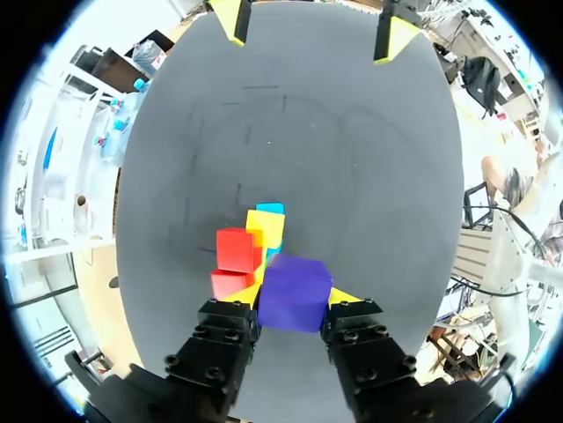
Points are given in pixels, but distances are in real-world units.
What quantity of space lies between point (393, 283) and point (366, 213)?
0.12 meters

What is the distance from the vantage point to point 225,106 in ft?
0.82

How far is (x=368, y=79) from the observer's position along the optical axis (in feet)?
0.77

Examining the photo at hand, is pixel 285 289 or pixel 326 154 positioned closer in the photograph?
pixel 285 289

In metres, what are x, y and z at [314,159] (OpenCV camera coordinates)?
(0.033, -0.077, 0.243)

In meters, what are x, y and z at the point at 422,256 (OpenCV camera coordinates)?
(0.211, 0.064, 0.234)

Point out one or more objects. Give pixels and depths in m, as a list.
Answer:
- purple cube [296,285]: 0.076 m
- red cubes [235,250]: 0.131 m

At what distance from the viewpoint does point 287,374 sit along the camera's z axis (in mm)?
253

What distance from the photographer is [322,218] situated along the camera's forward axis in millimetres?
244

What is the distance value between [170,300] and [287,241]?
250mm

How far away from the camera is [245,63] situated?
9.73 inches

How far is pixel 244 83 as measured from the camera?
0.812 ft

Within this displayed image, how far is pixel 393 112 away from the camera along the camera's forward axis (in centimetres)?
23.3

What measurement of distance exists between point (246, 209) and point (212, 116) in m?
0.17

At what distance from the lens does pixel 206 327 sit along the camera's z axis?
0.202ft

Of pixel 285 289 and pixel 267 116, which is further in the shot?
pixel 267 116

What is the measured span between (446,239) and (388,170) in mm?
163

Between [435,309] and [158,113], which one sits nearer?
[435,309]
